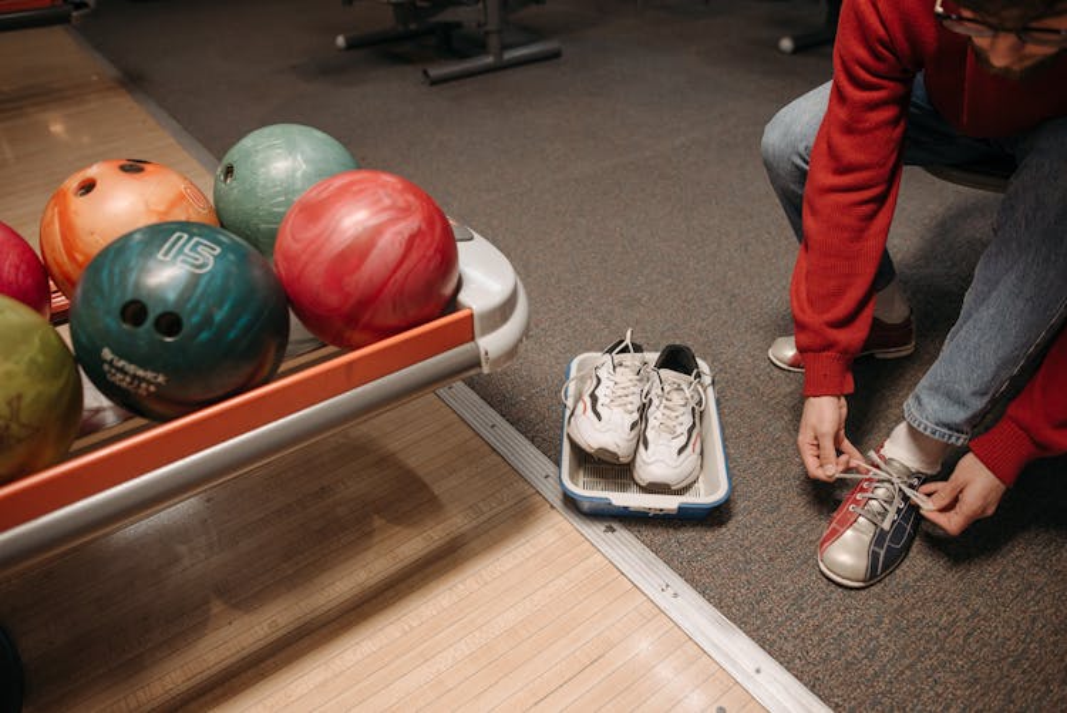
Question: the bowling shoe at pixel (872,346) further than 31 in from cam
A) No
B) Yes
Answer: B

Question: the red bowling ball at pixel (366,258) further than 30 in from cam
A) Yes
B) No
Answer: A

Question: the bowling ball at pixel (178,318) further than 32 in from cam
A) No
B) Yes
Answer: B

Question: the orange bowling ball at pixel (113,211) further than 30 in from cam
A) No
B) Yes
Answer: B

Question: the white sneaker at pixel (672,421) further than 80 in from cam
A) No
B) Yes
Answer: A

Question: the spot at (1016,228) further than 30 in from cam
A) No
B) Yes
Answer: B

